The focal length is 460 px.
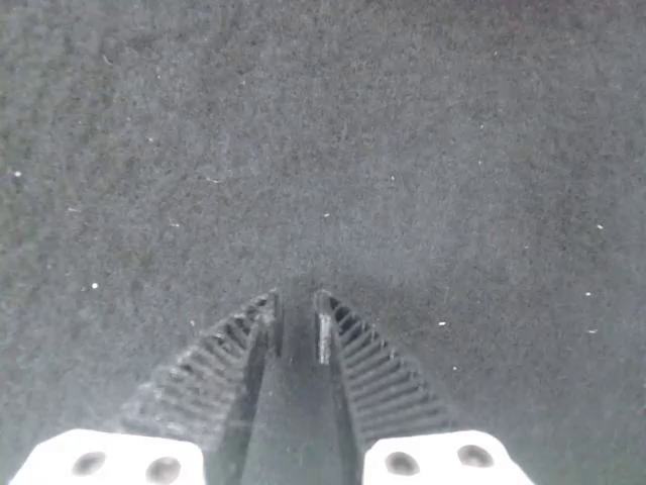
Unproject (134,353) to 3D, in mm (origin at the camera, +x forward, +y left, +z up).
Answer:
(141, 56, -35)

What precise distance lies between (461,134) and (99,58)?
11.9 cm

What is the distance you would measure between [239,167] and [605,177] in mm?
122

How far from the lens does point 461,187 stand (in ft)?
0.496

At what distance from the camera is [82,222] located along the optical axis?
5.57 inches

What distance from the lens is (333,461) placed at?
0.470 feet

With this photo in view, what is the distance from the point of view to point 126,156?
143mm

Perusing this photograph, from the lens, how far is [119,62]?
145mm

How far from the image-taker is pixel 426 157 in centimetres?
15.1

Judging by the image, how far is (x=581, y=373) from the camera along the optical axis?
0.495ft

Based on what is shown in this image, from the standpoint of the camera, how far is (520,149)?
153 millimetres

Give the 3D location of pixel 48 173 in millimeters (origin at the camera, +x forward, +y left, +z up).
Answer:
(142, 82, 20)

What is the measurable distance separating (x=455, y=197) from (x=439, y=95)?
34 mm

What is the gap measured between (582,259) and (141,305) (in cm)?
14.4

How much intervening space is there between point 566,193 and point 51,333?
0.170m

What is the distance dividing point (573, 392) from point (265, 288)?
106 mm

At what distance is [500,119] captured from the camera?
0.153 meters

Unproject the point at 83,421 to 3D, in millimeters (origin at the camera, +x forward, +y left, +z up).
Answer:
(139, 70, -55)
